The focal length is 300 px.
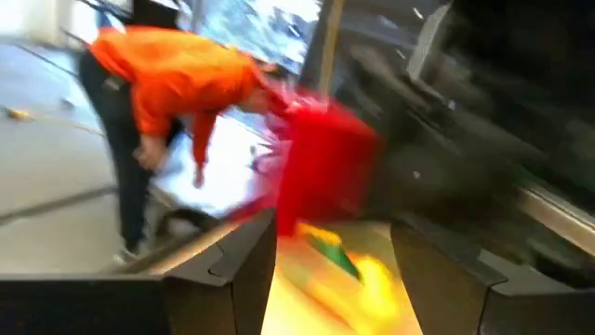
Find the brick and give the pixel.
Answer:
(321, 172)

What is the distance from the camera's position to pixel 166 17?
196.9 centimetres

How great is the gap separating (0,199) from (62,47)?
3.446 metres

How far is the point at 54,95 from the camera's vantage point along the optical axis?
2880 millimetres

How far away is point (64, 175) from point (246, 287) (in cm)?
231.7

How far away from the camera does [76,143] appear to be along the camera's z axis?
2.251 m

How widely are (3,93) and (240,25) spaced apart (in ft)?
7.230

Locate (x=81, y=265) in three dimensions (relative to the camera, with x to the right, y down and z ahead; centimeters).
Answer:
(-99.2, 43.0, 134.9)

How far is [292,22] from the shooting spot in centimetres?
304.7

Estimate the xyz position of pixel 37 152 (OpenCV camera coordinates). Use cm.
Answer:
(-175.6, -12.4, 199.1)

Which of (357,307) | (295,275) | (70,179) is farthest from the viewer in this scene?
(70,179)

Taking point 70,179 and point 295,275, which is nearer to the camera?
point 295,275

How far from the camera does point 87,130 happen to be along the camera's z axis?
8.168ft

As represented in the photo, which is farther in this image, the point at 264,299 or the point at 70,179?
the point at 70,179

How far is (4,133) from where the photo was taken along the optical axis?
2.050m

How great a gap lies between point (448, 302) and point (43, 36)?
530.0 centimetres

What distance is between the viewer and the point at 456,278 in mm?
67

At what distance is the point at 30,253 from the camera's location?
51.64 inches
